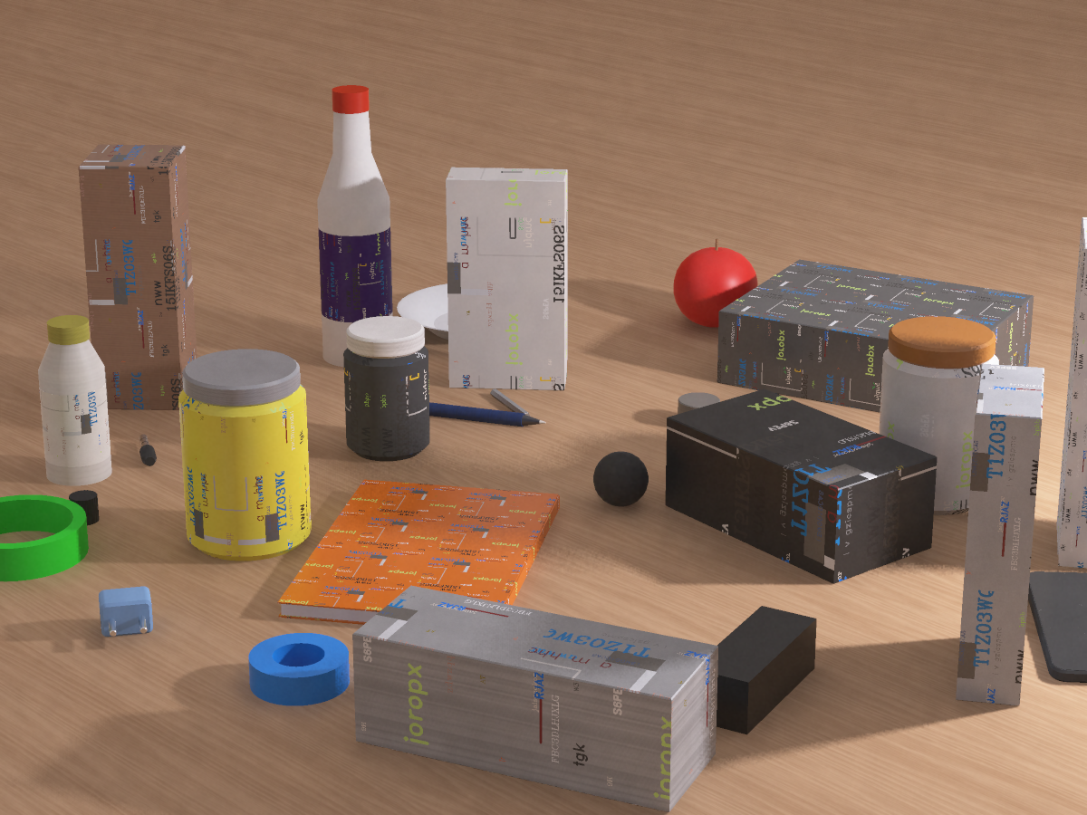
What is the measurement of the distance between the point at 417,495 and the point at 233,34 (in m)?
1.71

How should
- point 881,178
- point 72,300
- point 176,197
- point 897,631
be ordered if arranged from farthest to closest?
point 881,178 > point 72,300 > point 176,197 > point 897,631

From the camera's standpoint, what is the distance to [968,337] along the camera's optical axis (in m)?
1.67

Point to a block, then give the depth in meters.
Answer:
(762, 666), 1.392 meters

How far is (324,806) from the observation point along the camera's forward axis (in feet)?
4.29

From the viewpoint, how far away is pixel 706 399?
1850mm

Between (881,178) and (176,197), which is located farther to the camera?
(881,178)

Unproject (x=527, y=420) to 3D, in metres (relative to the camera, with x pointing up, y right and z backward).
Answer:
(-0.010, -0.012, -1.848)

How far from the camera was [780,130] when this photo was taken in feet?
9.02

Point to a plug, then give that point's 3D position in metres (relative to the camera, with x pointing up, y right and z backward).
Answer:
(147, 451), at (-0.033, -0.298, -1.776)

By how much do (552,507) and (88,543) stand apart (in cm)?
32.5

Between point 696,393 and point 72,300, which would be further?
point 72,300

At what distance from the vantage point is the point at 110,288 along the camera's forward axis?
185.5cm

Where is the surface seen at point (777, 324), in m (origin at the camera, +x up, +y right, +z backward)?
(0.067, 0.189, -1.902)

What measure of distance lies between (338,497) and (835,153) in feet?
3.62

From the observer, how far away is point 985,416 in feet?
4.46

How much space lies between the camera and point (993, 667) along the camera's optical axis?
4.630 ft

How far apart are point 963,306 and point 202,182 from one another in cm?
94.6

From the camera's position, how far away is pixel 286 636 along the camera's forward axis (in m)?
1.46
